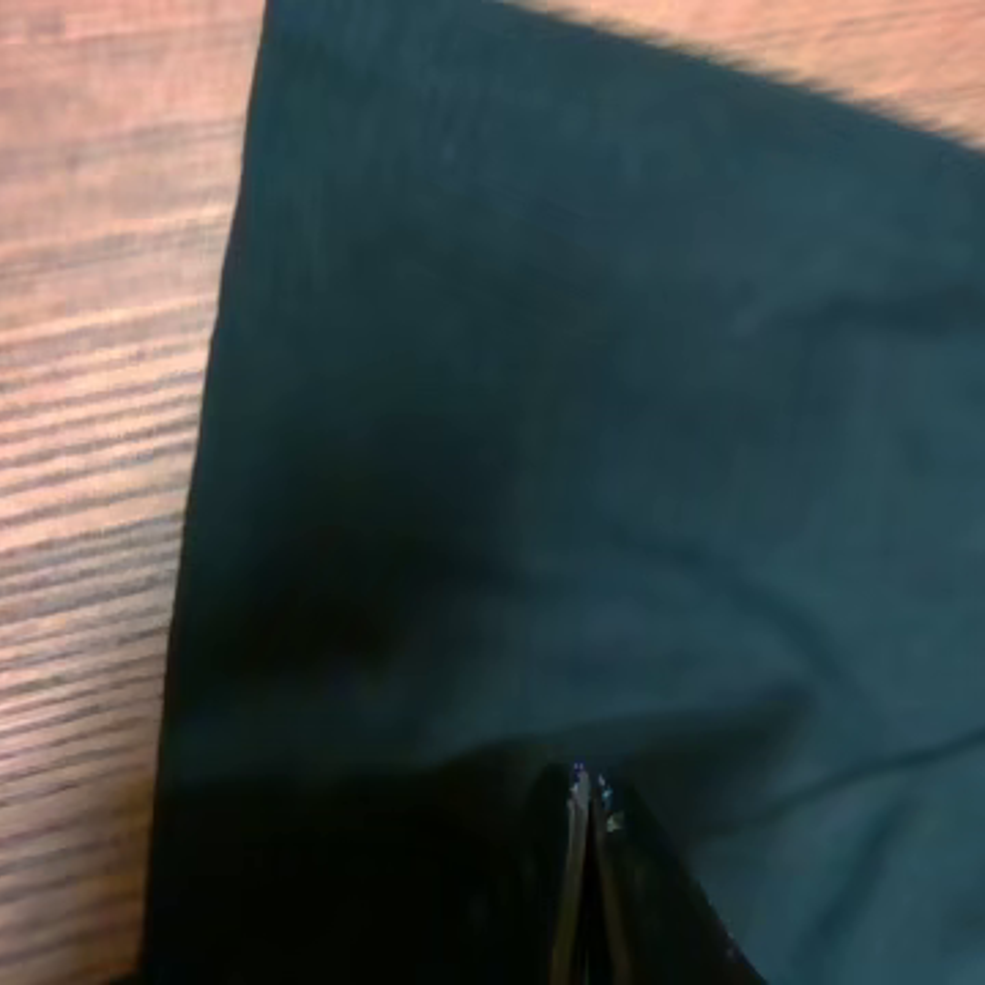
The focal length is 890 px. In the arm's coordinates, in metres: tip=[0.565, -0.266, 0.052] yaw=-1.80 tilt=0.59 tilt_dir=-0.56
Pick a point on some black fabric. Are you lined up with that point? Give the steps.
Black fabric: pixel (666, 493)
Spot straight below the gripper: (518, 726)
Offset right in the picture ~ 0.026 m
Offset up in the picture ~ 0.040 m
Picture right, in the arm's axes = (cos(yaw), sin(yaw)) = (cos(-1.80), sin(-1.80)) = (-0.227, -0.974)
Picture up, in the arm's axes = (-sin(yaw), cos(yaw)) = (0.974, -0.227)
Move = offset right * picture right + offset up * picture up = 0.026 * (-0.227, -0.974) + 0.040 * (0.974, -0.227) = (0.033, -0.034) m
Goal = tip + move = (0.565, -0.266) + (0.033, -0.034) = (0.598, -0.300) m
Length of the move = sqrt(0.033**2 + (-0.034)**2) = 0.047 m
Lined up (within 0.02 m)? 0.047 >= 0.02, so no
